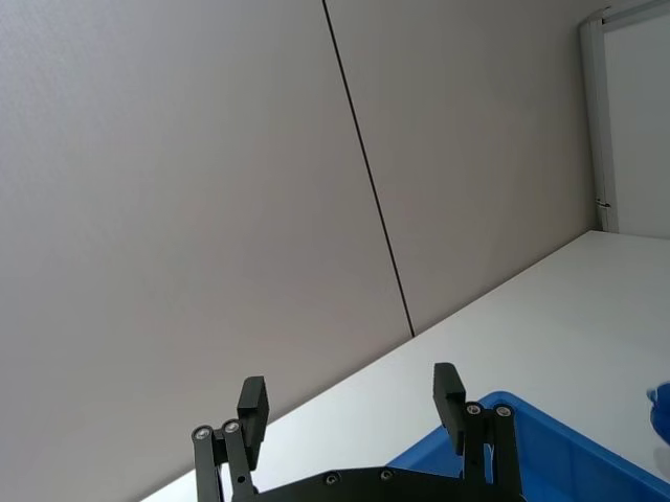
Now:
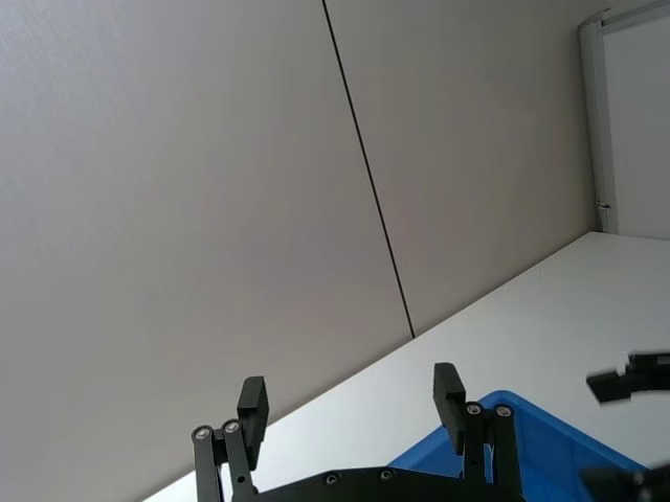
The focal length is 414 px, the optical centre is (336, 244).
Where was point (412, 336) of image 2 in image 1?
[412, 335]
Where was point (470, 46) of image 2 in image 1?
[471, 45]
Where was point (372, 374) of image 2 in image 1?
[371, 374]
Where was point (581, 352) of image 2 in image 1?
[580, 353]
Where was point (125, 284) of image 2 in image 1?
[124, 284]
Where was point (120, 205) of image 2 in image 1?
[120, 205]
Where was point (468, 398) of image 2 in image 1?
[468, 398]
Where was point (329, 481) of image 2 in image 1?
on the gripper
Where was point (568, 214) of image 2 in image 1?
[568, 214]
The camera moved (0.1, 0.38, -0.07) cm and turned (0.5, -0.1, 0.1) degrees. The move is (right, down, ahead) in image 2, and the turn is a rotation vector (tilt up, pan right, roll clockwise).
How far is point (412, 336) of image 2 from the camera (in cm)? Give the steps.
In image 1: (412, 335)
Lens distortion: small
Corrected for the turn = (412, 335) rotated by (-0.5, 0.1, -0.1) degrees = (413, 339)
Disparity in y = 339 - 336 = 3 px, too small to triangulate
Depth ≈ 61.5 cm
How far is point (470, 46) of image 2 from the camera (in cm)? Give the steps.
In image 1: (471, 45)
Lens distortion: small
Corrected for the turn = (471, 45) rotated by (-0.5, 0.1, -0.1) degrees = (471, 49)
Disparity in y = 49 - 46 = 3 px, too small to triangulate
Depth ≈ 57.7 cm
